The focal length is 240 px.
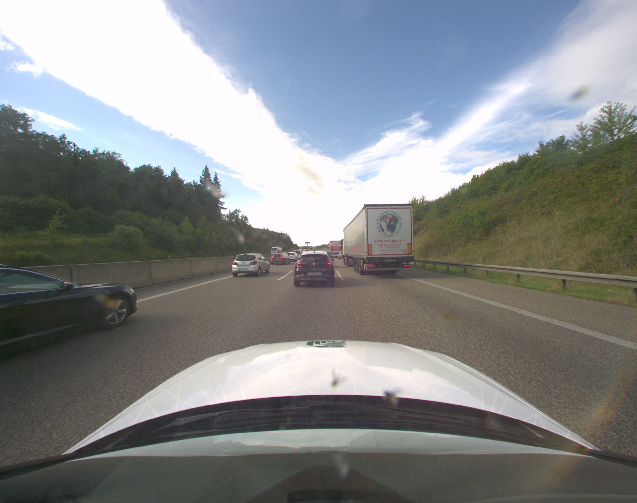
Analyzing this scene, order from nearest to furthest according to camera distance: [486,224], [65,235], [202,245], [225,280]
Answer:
1. [225,280]
2. [486,224]
3. [65,235]
4. [202,245]

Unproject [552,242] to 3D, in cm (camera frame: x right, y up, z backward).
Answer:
(1408, 45, -1463)

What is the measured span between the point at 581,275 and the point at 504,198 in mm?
22462

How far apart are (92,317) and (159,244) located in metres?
50.0

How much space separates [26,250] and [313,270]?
34.2 m

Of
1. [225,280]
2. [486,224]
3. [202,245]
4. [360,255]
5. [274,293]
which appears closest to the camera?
[274,293]

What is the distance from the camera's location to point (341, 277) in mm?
13703

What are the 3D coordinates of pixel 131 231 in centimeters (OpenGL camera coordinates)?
(-3023, 281, -3759)

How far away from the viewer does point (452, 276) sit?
13589mm

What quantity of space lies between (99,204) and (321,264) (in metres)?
83.6

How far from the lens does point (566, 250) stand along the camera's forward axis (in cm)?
1286

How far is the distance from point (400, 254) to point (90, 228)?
52.7 metres

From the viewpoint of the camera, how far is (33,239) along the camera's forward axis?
97.9ft

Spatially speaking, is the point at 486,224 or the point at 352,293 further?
the point at 486,224

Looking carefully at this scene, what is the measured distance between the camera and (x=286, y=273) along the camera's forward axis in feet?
56.4

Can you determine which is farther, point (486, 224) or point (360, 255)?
point (486, 224)

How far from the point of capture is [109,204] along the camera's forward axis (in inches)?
2398

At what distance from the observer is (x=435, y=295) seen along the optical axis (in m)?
8.11

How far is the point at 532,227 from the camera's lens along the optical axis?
58.4 ft

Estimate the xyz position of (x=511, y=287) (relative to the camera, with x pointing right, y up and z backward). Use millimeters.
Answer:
(7296, -1449, -9216)

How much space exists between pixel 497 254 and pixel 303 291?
1578 cm

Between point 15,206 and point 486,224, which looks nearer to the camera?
point 486,224

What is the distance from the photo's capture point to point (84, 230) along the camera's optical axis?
38879mm
